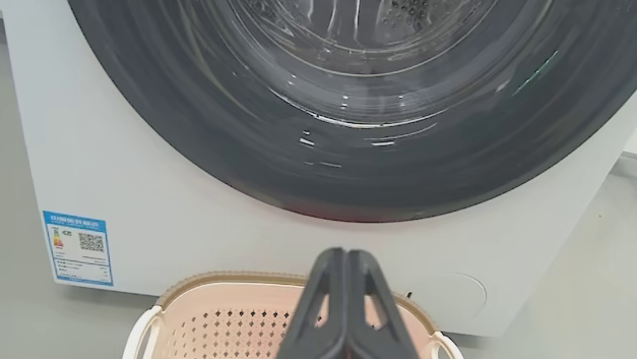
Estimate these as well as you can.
Distance (the surface at (255,152), the surface at (430,195)) ... 0.16 metres
lens-to-surface at (255,152) distance ... 0.43 metres
spatial distance the surface at (299,263) to the surface at (449,77) ... 0.25 metres
further back: the surface at (430,195) or the surface at (94,299) ... the surface at (94,299)
foreground pick, the surface at (389,222) vs the surface at (449,77) ... the surface at (449,77)
